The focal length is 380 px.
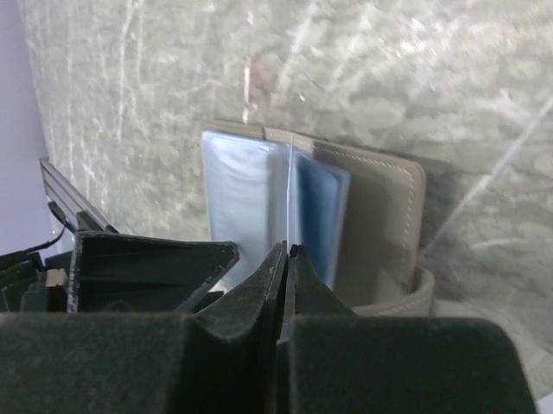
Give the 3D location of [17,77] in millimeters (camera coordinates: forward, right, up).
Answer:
(587, -388, 196)

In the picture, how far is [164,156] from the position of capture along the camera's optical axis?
1.009 ft

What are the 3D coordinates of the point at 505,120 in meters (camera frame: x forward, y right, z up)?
(0.116, 0.074, 0.028)

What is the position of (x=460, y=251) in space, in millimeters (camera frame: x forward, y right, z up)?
(138, 70, -17)

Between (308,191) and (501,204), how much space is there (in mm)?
80

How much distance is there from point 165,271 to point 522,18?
18.2 centimetres

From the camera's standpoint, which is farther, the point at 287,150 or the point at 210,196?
the point at 210,196

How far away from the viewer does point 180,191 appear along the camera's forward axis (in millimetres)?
304

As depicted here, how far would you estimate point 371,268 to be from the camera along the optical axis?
0.539 feet

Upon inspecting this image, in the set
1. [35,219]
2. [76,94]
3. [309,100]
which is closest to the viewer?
[309,100]

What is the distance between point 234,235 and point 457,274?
122mm

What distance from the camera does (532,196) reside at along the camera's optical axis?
0.377ft

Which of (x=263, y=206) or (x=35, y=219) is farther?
(x=35, y=219)

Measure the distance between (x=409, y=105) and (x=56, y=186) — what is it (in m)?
0.62

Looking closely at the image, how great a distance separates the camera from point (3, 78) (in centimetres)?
57.8

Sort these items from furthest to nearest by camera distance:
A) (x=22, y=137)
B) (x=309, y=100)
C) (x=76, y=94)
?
(x=22, y=137)
(x=76, y=94)
(x=309, y=100)

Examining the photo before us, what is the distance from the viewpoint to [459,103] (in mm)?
126

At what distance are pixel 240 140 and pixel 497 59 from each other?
4.78 inches

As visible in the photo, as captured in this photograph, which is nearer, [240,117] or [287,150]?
[287,150]

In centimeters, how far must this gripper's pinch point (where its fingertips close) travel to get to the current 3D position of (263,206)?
5.1

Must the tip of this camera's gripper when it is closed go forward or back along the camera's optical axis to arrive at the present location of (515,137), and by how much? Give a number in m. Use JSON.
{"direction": "back", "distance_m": 0.035}

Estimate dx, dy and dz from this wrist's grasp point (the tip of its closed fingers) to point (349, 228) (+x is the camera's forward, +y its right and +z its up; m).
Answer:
(0.019, 0.028, 0.008)

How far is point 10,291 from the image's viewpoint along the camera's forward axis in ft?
1.26

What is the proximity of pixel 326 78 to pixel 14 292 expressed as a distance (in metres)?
0.38

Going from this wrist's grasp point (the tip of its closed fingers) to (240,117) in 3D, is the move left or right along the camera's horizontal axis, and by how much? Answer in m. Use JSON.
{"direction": "left", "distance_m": 0.026}

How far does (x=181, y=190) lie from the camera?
30.1 centimetres

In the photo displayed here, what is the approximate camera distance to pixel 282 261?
122mm
